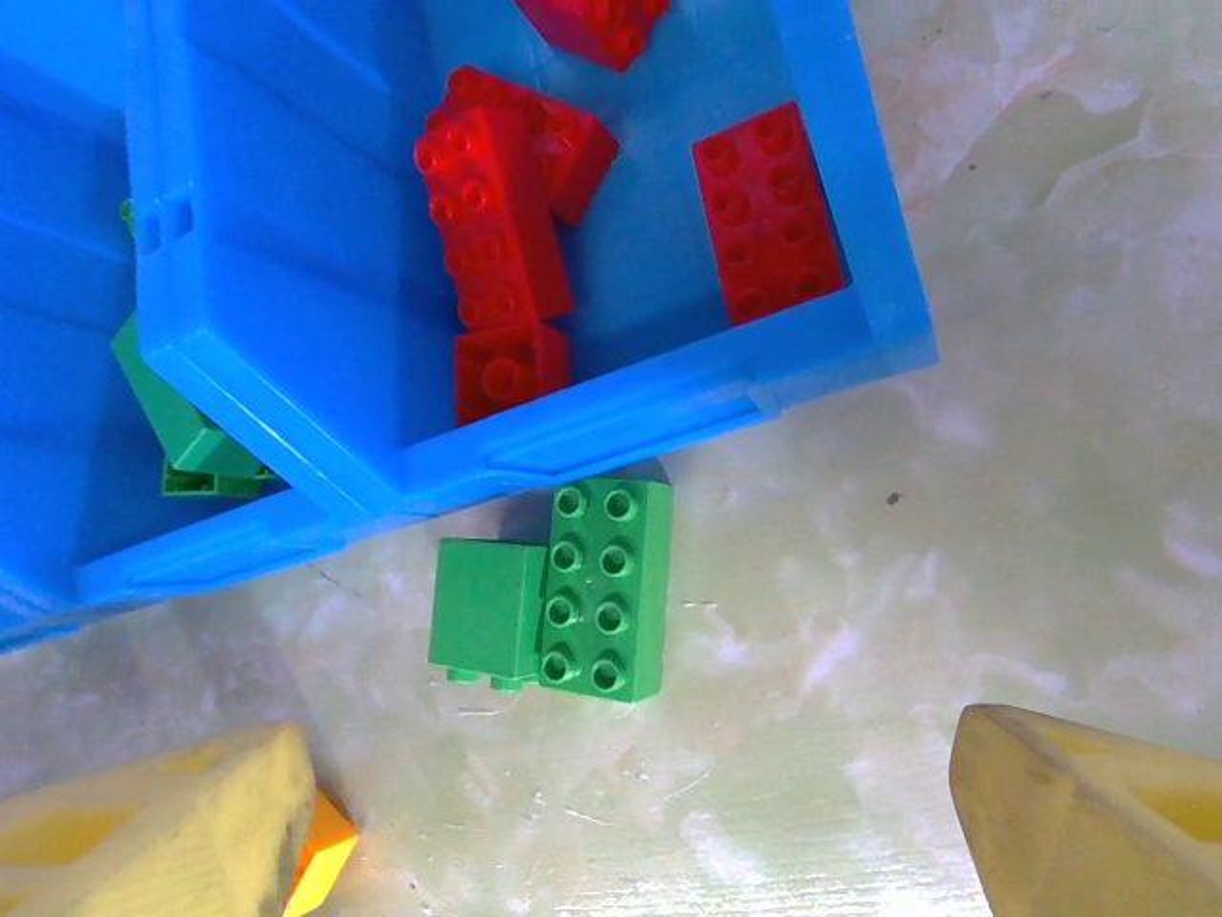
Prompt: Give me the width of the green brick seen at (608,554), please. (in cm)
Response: 3.6cm

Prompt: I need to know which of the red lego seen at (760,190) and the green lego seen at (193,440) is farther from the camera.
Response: the green lego

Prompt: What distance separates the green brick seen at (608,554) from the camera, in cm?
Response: 21.6cm

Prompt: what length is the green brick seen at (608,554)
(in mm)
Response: 61mm

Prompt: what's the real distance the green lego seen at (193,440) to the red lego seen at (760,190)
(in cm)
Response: 19.5cm

